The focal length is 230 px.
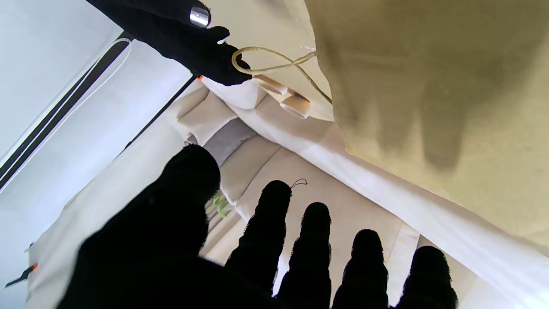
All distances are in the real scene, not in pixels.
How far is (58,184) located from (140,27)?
1.237 m

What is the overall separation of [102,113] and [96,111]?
0.022 meters

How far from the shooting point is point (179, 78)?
114.0 cm

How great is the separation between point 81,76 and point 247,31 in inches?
30.50

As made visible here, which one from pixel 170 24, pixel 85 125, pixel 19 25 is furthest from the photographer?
pixel 85 125

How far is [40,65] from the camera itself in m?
0.778

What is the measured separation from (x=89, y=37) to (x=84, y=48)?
0.043 m

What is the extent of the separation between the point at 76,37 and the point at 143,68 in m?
0.242

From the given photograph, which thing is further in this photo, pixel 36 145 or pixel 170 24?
pixel 36 145

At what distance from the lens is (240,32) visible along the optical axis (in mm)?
546

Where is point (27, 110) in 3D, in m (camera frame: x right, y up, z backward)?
(-0.902, 0.168, -0.828)

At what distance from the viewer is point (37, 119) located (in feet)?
2.835

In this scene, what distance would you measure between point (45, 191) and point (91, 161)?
0.715ft

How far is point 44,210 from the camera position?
1.086 meters

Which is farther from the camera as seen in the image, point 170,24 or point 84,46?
point 84,46

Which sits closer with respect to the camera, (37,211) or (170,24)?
(170,24)

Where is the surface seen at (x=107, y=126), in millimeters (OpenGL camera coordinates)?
(-774, 143, -1061)

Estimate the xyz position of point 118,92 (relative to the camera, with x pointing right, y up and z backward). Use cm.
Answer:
(-68.6, 28.4, -100.5)

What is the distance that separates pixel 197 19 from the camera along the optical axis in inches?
8.32

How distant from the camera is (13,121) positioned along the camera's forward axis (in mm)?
816

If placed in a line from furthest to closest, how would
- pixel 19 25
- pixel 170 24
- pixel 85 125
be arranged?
pixel 85 125
pixel 19 25
pixel 170 24

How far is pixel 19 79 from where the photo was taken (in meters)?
0.762

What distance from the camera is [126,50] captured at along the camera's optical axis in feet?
3.075
